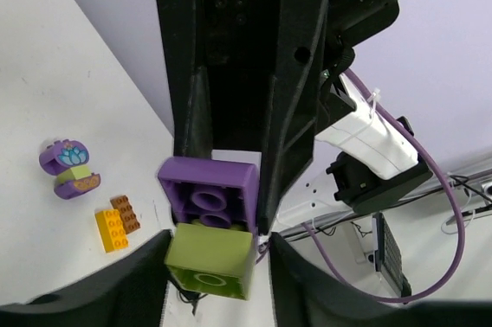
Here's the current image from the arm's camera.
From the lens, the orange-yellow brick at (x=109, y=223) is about 20.4 in away.
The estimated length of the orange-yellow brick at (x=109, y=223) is 2.5 in.
